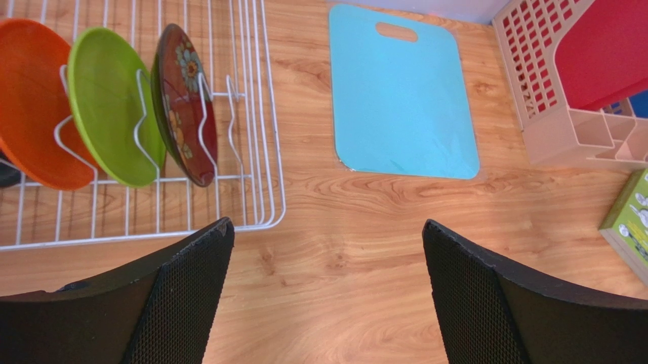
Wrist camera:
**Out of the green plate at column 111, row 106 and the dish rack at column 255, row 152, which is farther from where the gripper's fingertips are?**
dish rack

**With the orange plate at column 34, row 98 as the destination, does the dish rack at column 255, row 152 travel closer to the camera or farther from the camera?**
closer

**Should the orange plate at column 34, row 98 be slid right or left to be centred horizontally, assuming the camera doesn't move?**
right

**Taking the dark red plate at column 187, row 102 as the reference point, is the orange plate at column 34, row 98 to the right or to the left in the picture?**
left

